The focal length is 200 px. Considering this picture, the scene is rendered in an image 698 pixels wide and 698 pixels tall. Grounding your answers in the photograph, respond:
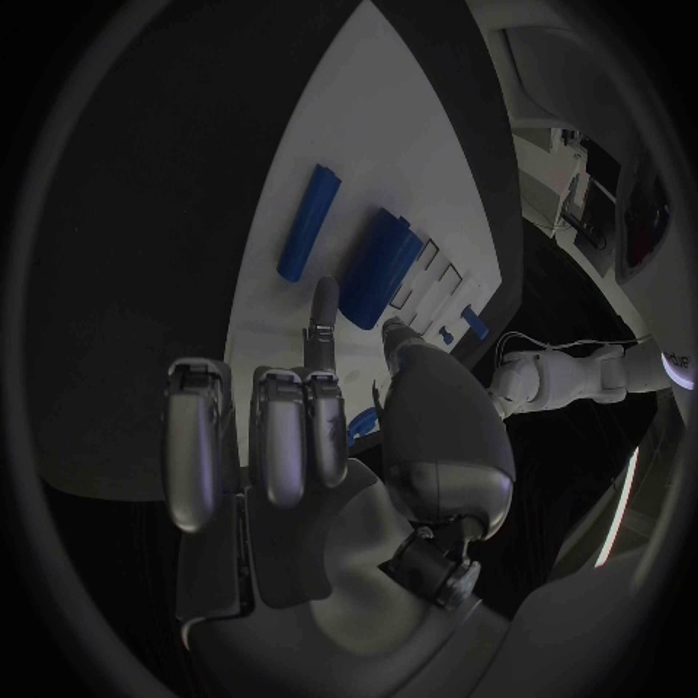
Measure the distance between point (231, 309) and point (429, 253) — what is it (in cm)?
14.8

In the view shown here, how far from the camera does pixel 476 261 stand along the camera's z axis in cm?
20.3

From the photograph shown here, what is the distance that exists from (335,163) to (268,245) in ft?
0.17

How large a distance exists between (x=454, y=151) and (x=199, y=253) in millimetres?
179

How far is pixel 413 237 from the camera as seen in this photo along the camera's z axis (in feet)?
0.33

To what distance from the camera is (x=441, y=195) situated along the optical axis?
0.411 feet

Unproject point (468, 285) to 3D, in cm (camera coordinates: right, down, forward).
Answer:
(16.0, -6.4, 21.6)

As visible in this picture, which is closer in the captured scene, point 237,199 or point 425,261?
point 237,199

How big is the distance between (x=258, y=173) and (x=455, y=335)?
1.079 feet

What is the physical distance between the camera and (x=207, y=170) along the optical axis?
6.3cm

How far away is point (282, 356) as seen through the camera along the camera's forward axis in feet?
0.50

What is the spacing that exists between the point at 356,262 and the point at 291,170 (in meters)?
0.06

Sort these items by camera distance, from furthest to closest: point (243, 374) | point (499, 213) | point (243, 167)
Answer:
point (499, 213), point (243, 374), point (243, 167)

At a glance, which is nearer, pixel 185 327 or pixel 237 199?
pixel 237 199

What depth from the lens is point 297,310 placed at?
13.4 cm

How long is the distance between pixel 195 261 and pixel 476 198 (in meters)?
0.23

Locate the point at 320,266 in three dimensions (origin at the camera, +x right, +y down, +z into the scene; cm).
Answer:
(-1.5, -4.2, 12.2)

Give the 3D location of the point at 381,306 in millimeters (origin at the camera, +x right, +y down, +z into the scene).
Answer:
(24, -21, 121)

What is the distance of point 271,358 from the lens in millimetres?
147

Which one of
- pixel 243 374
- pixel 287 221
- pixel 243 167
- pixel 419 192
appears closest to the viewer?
pixel 243 167

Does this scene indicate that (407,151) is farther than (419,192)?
No

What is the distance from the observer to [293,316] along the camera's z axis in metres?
0.14

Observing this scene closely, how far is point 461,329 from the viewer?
0.985 feet
